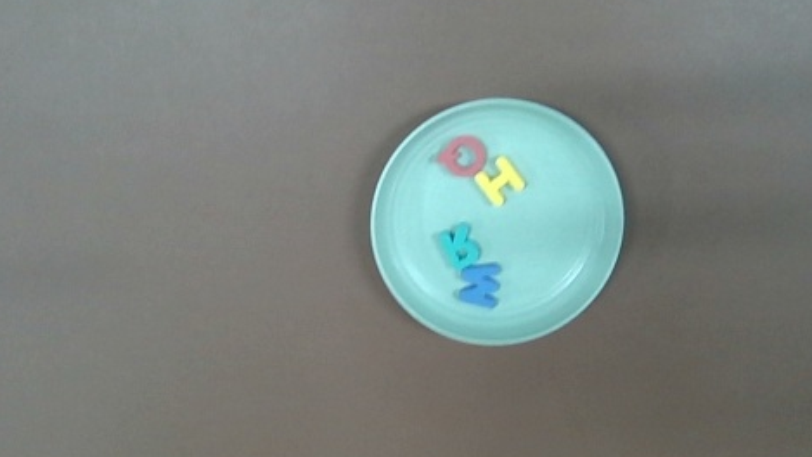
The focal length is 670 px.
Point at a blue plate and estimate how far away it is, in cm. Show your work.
Pixel: (497, 203)
Edge pixels: (371, 221), (624, 221)
Size in pixels = 624 - 371 = 253 px
Actual size ≈ 20.0 cm
Distance = focal length × actual size / size in pixels = 670 × 20.0 / 253 = 53.0 cm
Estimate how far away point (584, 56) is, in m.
0.519
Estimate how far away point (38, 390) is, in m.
0.590
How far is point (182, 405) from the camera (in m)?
0.598
